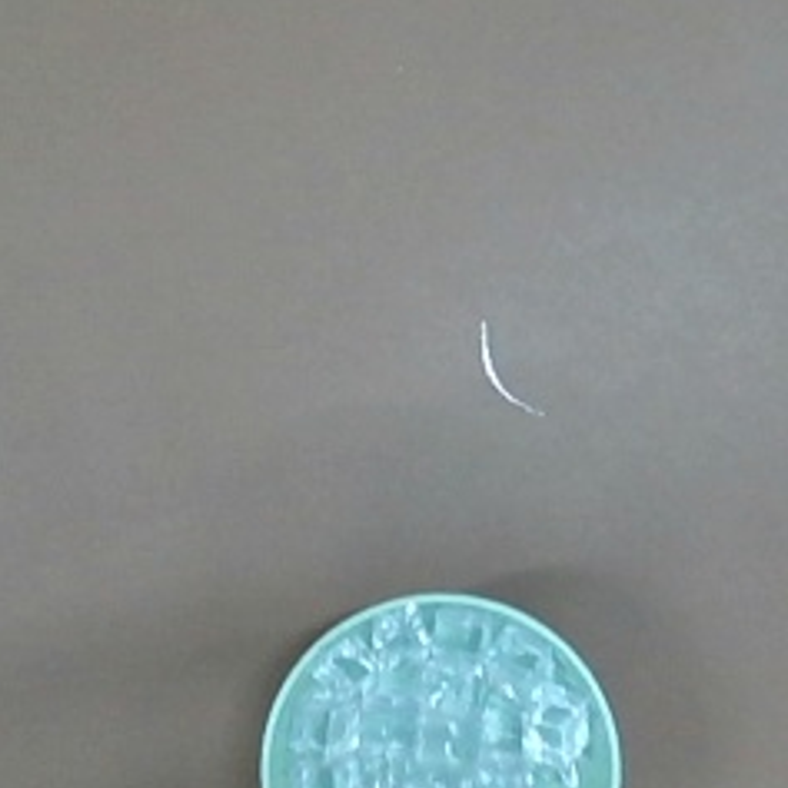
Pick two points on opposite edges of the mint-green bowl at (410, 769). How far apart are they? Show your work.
Real span ≈ 13.4 cm
Opposite edges: (264, 769), (620, 769)
Span in the image = 620 − 264 = 356 px
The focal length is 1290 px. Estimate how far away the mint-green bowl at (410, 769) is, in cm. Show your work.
Distance from the camera = focal length × real span ÷ span in the image = 1290 × 13.4 ÷ 356 = 48.6 cm
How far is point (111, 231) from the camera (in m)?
0.520
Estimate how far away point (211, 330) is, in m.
0.522
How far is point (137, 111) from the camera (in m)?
0.518
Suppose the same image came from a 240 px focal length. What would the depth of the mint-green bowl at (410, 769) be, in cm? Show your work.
Distance from the camera = focal length × real span ÷ span in the image = 240 × 13.4 ÷ 356 = 9.0 cm
